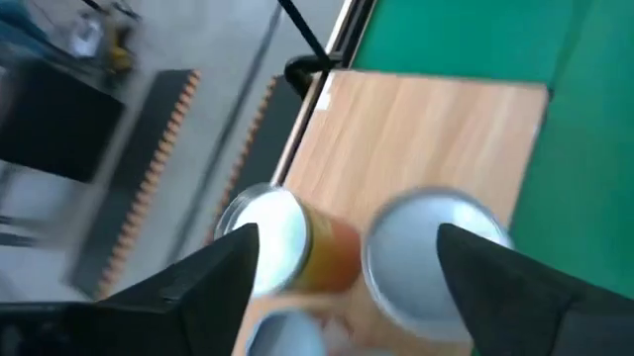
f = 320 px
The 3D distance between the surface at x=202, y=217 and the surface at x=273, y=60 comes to 0.89 metres.
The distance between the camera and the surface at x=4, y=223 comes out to 2.47 metres.
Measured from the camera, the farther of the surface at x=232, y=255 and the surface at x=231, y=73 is the surface at x=231, y=73.
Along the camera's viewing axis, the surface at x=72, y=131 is 1.94 metres out.
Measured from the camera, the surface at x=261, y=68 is 1.73 metres away.
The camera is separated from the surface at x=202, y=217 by 1.58 metres.
